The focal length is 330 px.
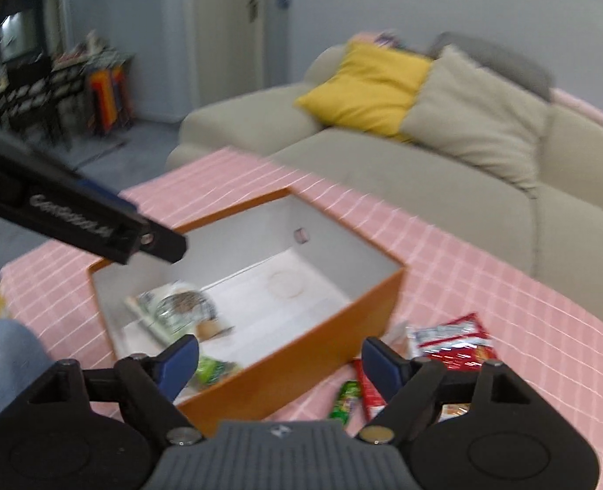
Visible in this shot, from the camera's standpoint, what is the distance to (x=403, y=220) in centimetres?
60.2

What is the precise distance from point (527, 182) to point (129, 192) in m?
1.034

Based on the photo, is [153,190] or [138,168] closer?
[153,190]

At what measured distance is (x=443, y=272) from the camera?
0.493 meters

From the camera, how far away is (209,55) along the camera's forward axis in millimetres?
2107

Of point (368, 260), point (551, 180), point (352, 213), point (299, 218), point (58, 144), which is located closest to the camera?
point (368, 260)

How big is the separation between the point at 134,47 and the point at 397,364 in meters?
2.755

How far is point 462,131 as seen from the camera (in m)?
0.802

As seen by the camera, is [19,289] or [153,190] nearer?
[19,289]

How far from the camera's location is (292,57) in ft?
4.820

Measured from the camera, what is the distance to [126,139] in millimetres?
2084

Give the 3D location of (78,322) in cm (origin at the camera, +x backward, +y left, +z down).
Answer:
(-38.4, 32.2, 10.8)

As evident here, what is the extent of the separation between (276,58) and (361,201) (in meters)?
2.407

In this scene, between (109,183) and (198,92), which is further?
(198,92)

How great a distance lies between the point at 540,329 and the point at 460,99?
2.340ft

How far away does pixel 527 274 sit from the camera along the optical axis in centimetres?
52.3

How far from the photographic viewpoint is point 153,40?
5.944 ft

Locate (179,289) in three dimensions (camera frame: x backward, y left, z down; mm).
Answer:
(-360, 141, 51)

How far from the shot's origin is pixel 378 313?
34.8 cm

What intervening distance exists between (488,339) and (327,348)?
202mm

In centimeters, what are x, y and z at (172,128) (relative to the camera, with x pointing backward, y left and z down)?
(-219.0, 94.2, -88.0)

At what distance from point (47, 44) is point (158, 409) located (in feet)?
14.491

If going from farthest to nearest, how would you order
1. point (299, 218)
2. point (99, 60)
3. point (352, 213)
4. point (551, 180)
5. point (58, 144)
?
point (58, 144)
point (99, 60)
point (551, 180)
point (352, 213)
point (299, 218)
